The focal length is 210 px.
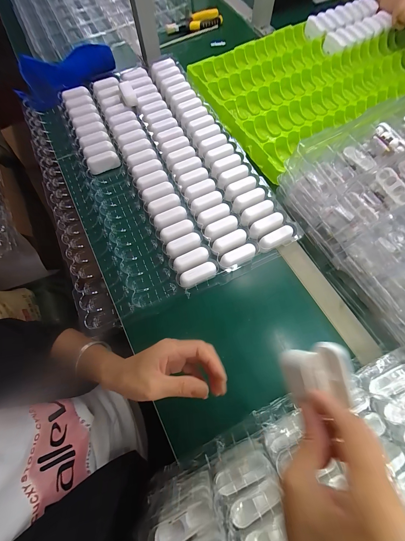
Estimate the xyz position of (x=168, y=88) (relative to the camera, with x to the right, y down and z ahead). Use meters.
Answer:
(-0.078, -0.420, 0.476)

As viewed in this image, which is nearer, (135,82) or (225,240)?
(225,240)

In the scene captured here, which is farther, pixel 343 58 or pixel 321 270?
pixel 343 58

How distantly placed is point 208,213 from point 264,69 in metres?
0.437

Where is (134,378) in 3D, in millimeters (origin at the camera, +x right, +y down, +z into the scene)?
(-76, 121, 232)

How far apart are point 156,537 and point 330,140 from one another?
556 millimetres

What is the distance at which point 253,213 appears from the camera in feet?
1.219

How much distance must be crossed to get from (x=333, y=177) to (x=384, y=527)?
1.292 feet

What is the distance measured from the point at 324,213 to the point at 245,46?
51.0 cm

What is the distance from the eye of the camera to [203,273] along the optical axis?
33.4cm

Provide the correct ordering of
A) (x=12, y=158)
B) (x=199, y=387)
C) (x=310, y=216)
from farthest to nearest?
(x=12, y=158) > (x=310, y=216) > (x=199, y=387)

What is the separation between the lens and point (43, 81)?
523mm

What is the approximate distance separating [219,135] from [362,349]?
0.469m

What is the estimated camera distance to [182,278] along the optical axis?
33.2 centimetres

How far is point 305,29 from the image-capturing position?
0.536 meters

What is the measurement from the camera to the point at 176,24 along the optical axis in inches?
23.10

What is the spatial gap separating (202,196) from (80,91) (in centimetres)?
40.4

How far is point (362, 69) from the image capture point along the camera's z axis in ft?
1.557

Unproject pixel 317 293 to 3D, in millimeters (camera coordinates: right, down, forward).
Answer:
(202, 40, 362)

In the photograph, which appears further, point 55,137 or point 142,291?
point 55,137

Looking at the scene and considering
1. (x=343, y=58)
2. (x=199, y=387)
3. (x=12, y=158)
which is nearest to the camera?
(x=199, y=387)

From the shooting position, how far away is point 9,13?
1.936 ft

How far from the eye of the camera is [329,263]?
0.350 m
